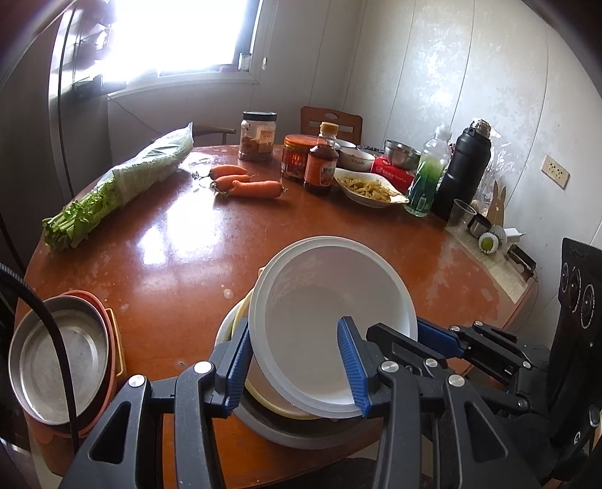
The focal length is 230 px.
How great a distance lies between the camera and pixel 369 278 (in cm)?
15.7

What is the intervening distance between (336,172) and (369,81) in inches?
43.98

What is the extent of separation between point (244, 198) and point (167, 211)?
147 millimetres

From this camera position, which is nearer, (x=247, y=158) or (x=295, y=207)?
(x=295, y=207)

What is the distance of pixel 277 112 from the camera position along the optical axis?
124.2 centimetres

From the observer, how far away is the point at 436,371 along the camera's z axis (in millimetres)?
89

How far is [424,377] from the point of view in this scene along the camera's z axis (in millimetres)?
73

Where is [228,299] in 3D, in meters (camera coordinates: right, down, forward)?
(-0.077, 0.040, 0.243)

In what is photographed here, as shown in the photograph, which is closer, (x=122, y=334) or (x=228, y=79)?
(x=122, y=334)

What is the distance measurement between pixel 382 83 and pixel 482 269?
4.051ft

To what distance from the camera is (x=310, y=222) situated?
1.265ft

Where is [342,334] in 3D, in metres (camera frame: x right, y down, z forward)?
(0.022, 0.036, 0.110)

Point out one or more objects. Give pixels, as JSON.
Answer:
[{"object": "white bowl", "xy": [331, 331]}, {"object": "cream-yellow bowl", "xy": [241, 312]}]

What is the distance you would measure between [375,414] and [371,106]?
5.015 ft

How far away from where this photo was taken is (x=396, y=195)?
49.8cm

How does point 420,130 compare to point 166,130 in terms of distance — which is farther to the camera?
point 166,130

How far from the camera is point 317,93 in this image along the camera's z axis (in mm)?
1230

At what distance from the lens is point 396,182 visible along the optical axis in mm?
543
